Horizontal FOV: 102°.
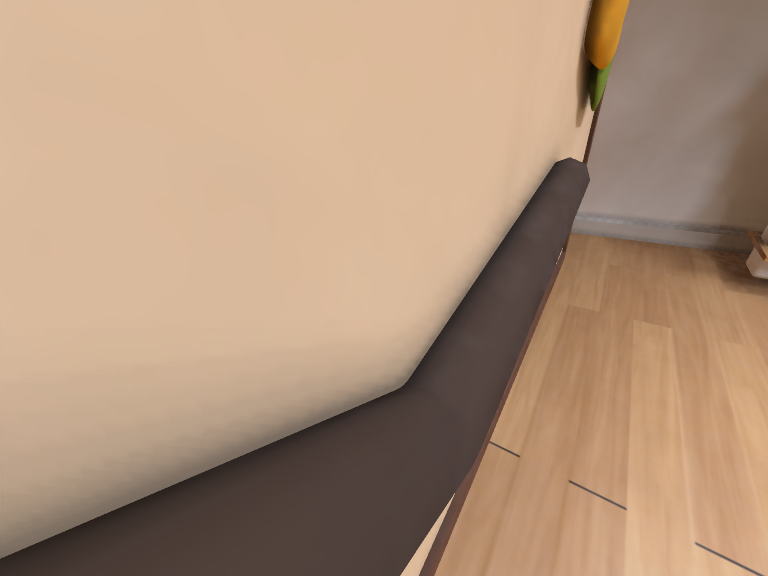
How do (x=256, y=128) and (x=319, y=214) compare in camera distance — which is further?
(x=319, y=214)

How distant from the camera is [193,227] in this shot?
77 millimetres

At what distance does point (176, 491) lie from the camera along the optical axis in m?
0.085

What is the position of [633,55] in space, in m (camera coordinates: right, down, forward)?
(1.360, -1.267, 1.689)

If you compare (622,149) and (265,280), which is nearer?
(265,280)

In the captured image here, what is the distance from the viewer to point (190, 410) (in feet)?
0.289

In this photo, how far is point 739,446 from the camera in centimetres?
89.0

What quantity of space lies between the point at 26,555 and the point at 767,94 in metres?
2.607

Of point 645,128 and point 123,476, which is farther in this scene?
point 645,128

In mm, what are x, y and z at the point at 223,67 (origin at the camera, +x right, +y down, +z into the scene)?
(-39, -53, 75)

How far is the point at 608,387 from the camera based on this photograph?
1.097 m

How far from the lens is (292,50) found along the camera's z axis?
0.088 meters

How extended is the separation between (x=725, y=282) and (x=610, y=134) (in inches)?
40.48

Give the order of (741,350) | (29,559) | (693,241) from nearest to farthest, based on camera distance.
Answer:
1. (29,559)
2. (741,350)
3. (693,241)

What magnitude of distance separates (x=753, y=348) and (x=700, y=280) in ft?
1.721

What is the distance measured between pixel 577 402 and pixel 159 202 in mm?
1284

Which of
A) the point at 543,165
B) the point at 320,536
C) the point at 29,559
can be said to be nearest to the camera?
the point at 29,559

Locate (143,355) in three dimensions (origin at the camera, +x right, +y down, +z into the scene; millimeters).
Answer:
(-58, 16, 75)

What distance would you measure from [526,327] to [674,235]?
2.349 metres

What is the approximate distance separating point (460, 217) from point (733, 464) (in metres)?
1.226

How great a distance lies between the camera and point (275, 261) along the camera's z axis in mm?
100

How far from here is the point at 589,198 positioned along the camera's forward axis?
2117 mm

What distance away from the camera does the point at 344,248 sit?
0.126 meters
